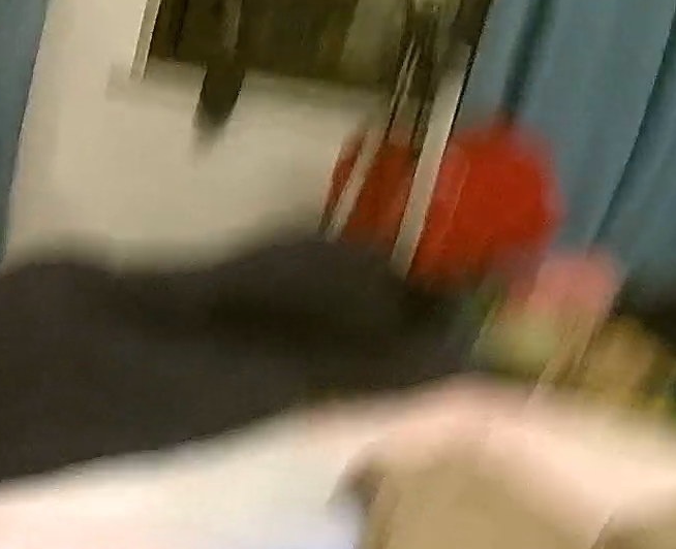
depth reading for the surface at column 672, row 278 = 1.8 m
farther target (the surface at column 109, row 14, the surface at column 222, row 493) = the surface at column 109, row 14
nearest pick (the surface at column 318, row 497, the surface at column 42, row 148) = the surface at column 318, row 497
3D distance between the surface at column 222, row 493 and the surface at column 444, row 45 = 0.9 m
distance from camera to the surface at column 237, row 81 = 2.0 m
